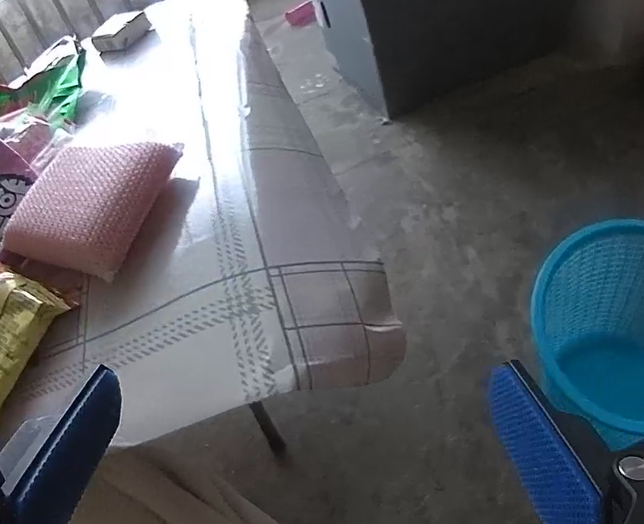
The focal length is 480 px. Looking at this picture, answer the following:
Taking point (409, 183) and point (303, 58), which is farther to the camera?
point (303, 58)

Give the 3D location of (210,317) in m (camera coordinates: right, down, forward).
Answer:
(-0.046, 0.023, 0.192)

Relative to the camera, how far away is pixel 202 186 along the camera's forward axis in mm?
253

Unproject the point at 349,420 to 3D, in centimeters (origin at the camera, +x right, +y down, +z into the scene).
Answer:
(3.9, 22.0, 63.0)

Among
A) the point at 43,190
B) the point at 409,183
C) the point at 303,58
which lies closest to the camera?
the point at 43,190

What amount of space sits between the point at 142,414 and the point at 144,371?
0.066ft

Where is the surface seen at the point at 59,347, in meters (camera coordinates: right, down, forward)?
(-0.131, 0.044, 0.209)

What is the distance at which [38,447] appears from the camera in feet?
0.24

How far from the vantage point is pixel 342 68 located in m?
1.17

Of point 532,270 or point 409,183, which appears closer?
point 532,270

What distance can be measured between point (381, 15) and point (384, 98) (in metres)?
0.19

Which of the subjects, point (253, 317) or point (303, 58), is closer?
point (253, 317)

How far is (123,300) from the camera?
0.22 m

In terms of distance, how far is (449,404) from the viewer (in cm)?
60.9

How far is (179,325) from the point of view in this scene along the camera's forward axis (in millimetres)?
194

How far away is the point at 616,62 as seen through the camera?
976 millimetres

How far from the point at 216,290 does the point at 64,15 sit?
2241mm

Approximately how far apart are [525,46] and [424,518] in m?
1.05

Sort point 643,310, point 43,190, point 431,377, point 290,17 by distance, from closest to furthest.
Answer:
point 43,190
point 643,310
point 431,377
point 290,17

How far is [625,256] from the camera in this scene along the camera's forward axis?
18.86 inches

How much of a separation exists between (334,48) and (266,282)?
107.7 centimetres

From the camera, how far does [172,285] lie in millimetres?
211

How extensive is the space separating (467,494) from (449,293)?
0.31 meters
